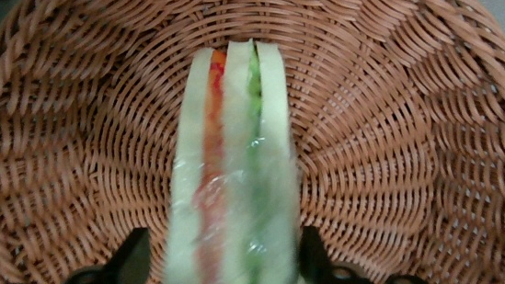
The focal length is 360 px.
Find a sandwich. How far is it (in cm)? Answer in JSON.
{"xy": [235, 149], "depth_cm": 16.3}
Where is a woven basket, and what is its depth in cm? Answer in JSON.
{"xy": [418, 103], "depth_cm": 20.0}
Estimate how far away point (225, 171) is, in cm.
16.0
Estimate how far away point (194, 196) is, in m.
0.157
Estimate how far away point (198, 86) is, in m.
0.174
